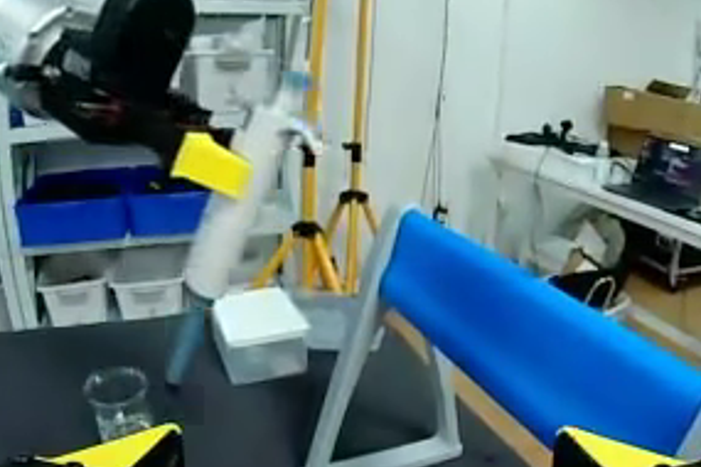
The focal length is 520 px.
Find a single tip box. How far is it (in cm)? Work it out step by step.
Location: (257, 333)
Opposite edges: (215, 344), (309, 323)
Apparent size = √((309 - 215)² + (344 - 323)²) = 96 px
Physical size ≈ 11.7 cm
Distance = focal length · physical size / apparent size = 520 · 11.7 / 96 = 63.4 cm
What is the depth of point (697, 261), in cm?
289.1
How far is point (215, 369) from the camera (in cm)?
63.5
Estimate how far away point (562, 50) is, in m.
2.844
